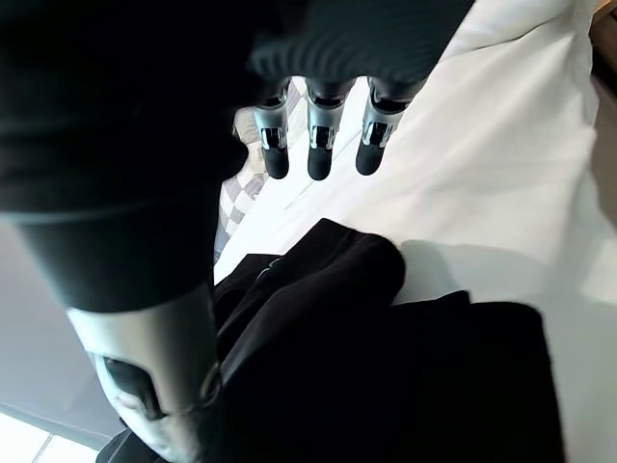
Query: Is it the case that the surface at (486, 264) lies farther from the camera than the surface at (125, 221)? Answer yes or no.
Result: yes
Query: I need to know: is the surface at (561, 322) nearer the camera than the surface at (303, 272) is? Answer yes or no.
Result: yes
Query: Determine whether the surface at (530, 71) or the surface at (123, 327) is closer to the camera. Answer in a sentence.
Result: Between the surface at (530, 71) and the surface at (123, 327), the one that comes first in depth is the surface at (123, 327).
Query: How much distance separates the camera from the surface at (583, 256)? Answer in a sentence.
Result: The surface at (583, 256) sits 96 millimeters from the camera.
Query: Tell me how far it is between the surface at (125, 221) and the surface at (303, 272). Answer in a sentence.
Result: The surface at (303, 272) lies at a distance from the surface at (125, 221) of about 130 millimeters.
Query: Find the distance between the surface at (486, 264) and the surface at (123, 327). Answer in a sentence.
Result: The 3D distance between the surface at (486, 264) and the surface at (123, 327) comes to 120 millimeters.
